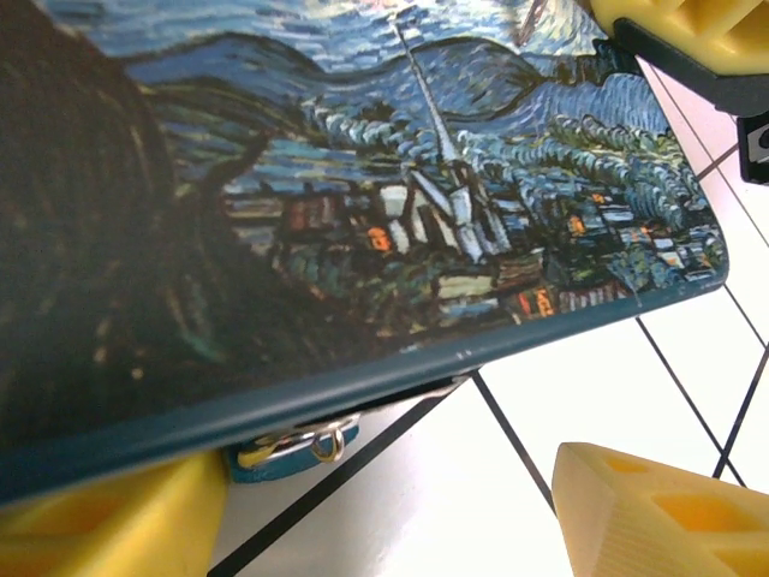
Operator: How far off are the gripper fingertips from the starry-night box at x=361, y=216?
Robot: 2.4 inches
